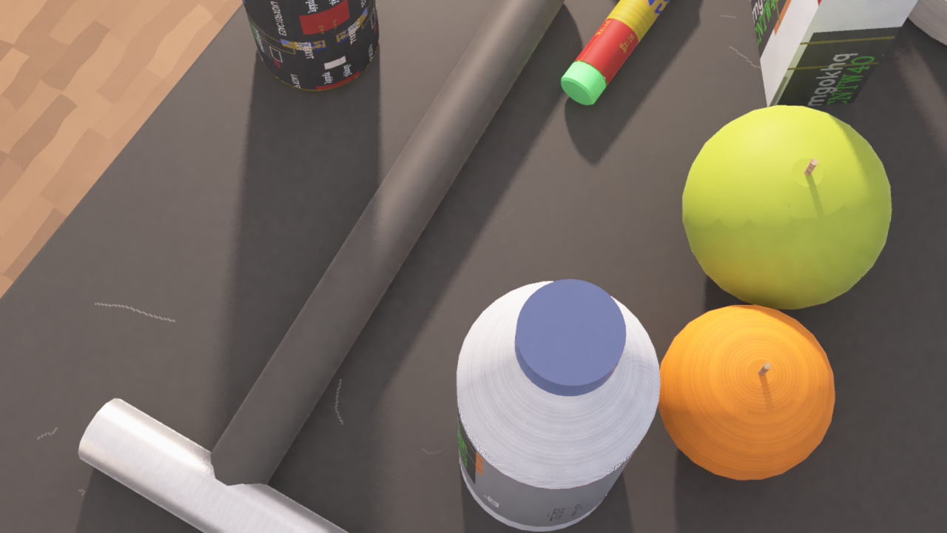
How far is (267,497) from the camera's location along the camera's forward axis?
1.669 ft

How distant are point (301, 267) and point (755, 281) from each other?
0.18 meters

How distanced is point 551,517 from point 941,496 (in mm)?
161

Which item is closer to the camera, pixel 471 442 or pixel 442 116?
pixel 471 442

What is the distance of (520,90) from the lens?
58.6 cm

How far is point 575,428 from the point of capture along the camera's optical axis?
1.294 feet

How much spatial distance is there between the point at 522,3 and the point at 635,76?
60 mm

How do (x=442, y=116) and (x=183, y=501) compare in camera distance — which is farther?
(x=442, y=116)

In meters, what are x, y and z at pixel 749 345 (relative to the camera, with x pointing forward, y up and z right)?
(0.490, -0.028, 0.099)

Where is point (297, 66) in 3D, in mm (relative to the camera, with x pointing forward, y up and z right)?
(561, 82, -72)

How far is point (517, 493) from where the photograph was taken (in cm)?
45.0

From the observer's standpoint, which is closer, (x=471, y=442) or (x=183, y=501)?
(x=471, y=442)

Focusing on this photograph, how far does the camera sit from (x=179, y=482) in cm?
50.7

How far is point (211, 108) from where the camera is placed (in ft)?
1.91

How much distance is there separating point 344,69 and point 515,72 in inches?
2.82

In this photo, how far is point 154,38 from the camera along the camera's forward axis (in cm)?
148.6

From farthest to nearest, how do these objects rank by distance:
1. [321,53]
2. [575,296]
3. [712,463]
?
1. [321,53]
2. [712,463]
3. [575,296]

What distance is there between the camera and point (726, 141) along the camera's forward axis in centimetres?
51.5

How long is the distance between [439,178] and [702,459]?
15.3cm

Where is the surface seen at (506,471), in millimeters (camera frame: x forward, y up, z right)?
(423, -64, 10)

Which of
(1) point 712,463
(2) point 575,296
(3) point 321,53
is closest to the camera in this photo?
(2) point 575,296

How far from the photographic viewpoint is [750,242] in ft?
1.64
